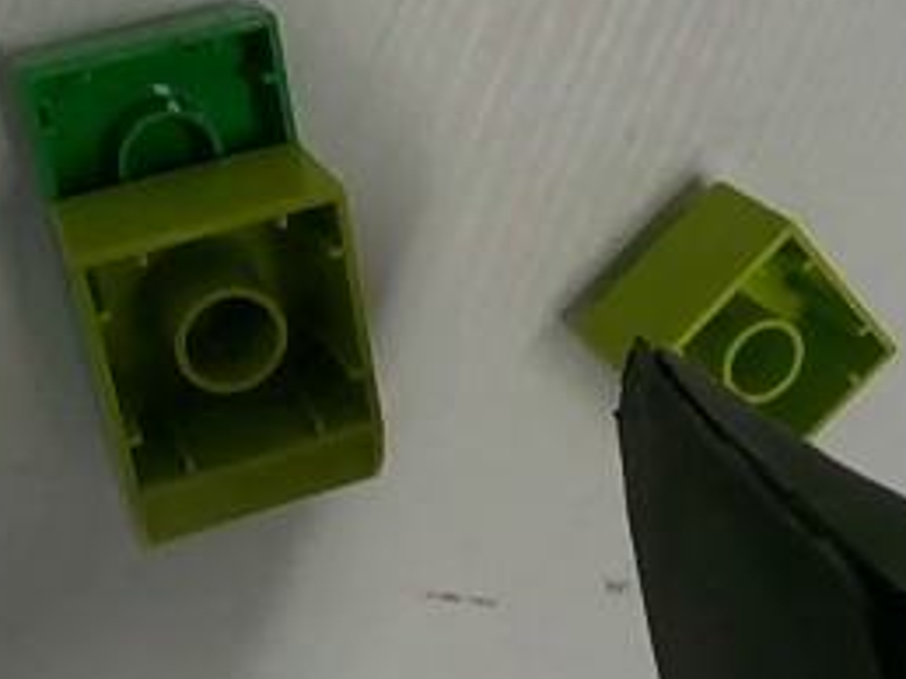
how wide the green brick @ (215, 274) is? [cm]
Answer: 3.2
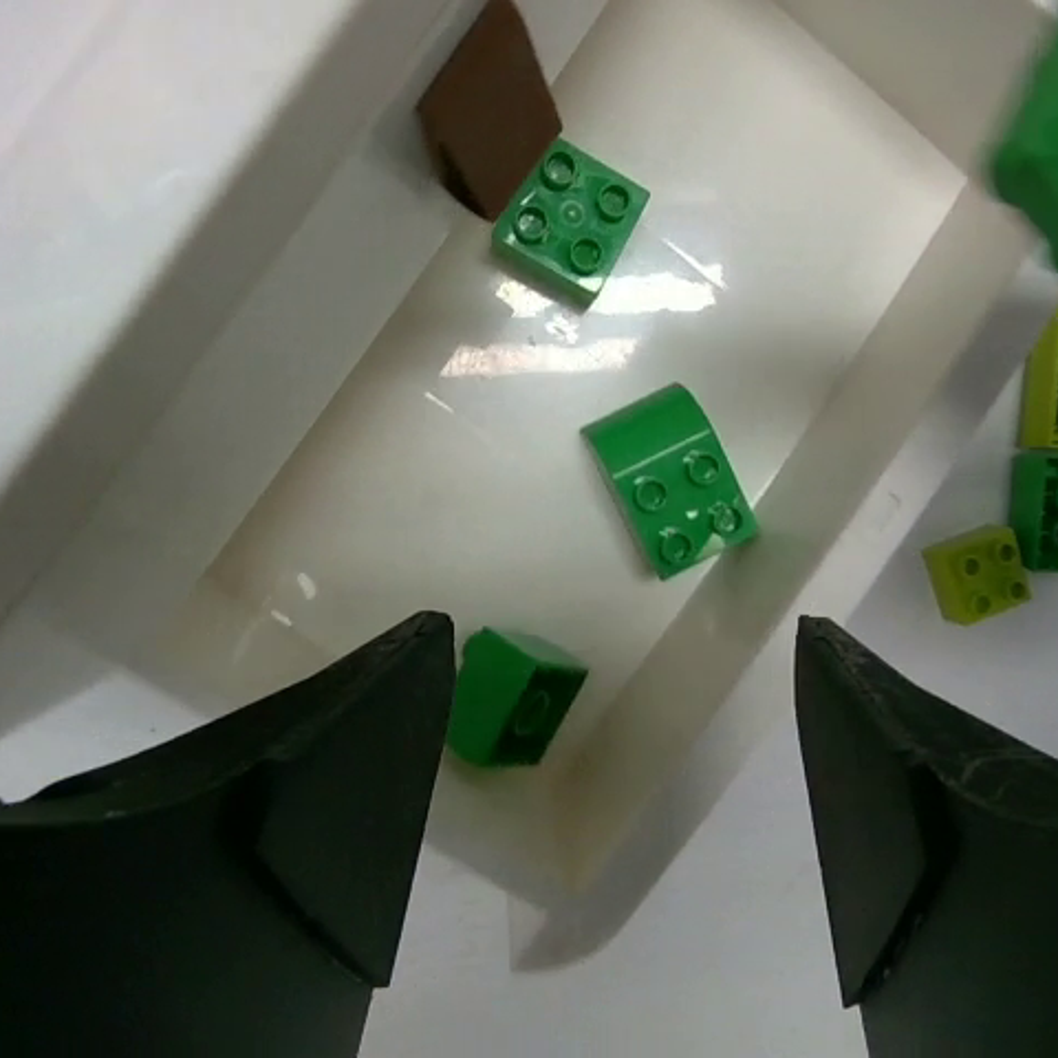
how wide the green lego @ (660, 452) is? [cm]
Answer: 3.2
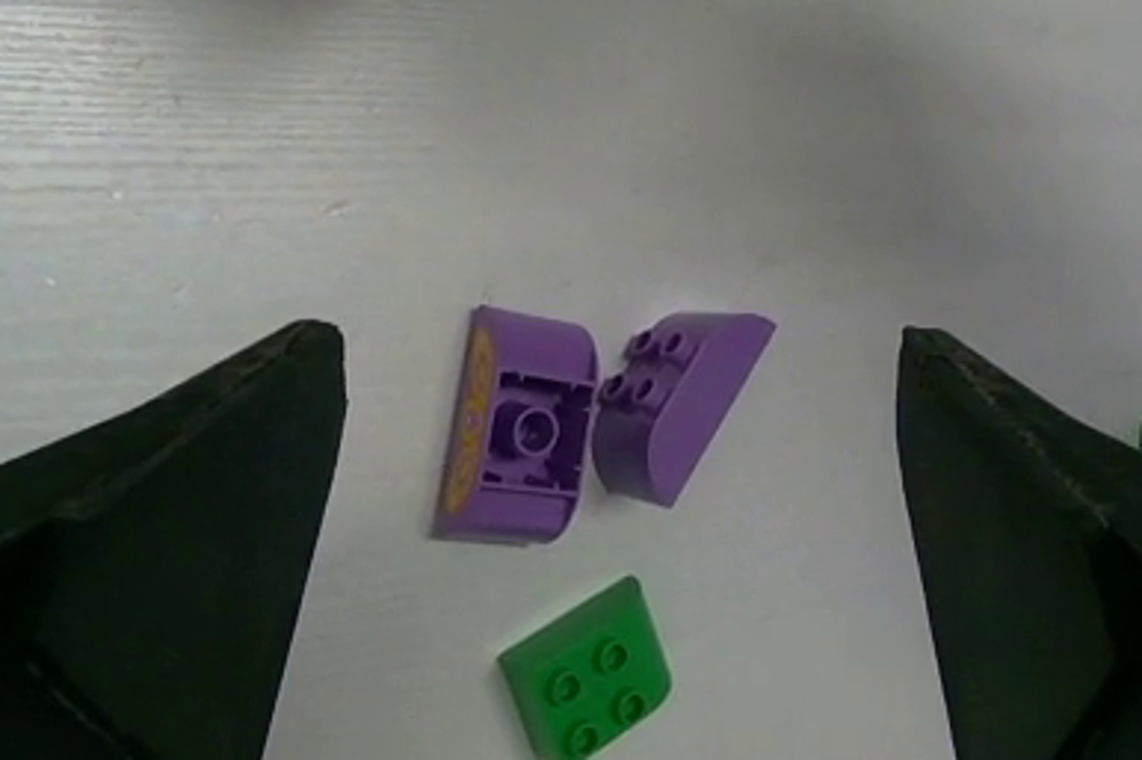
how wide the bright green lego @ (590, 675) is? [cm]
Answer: 4.4
